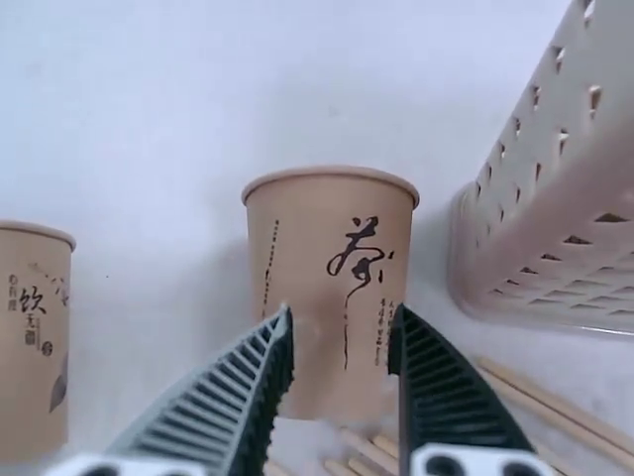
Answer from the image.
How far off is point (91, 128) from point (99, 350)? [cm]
12.7 cm

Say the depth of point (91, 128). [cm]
25.8 cm

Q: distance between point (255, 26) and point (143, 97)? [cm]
8.1 cm

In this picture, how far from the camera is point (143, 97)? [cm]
26.3 cm

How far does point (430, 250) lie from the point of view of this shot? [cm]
22.1 cm

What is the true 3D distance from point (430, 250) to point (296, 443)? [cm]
10.9 cm

